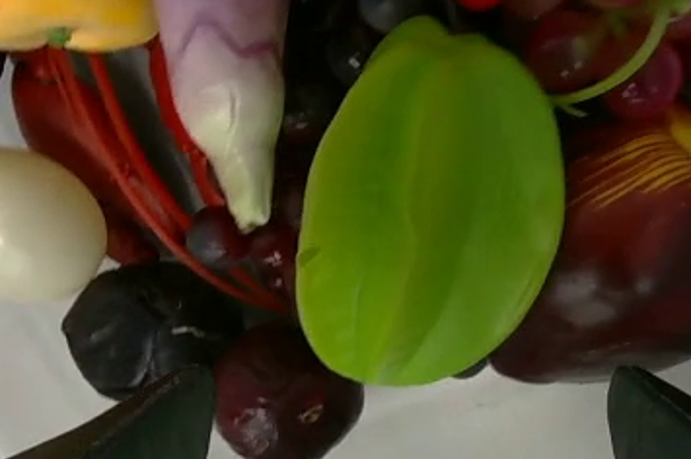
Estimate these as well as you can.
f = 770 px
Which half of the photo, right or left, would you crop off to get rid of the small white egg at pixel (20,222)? left
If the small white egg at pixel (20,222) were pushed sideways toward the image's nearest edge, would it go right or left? left
